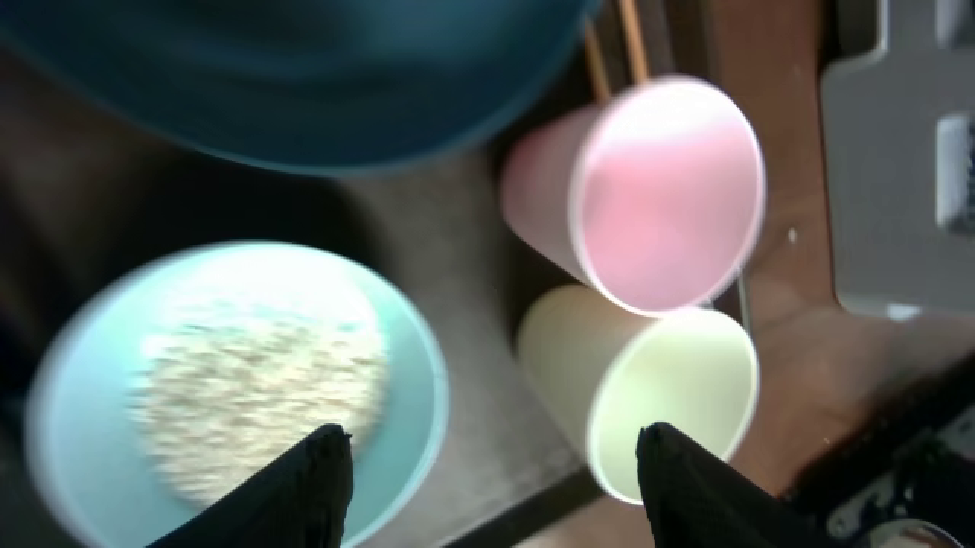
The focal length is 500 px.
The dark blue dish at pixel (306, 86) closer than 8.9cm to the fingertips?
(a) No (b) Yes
(a)
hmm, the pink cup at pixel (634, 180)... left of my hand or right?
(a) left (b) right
(b)
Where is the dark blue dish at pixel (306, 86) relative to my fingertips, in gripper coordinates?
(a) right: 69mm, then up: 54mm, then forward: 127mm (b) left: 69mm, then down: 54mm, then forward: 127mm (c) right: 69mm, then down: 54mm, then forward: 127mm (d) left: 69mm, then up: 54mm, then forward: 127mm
(d)
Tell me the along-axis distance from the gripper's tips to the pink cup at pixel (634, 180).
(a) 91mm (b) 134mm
(b)
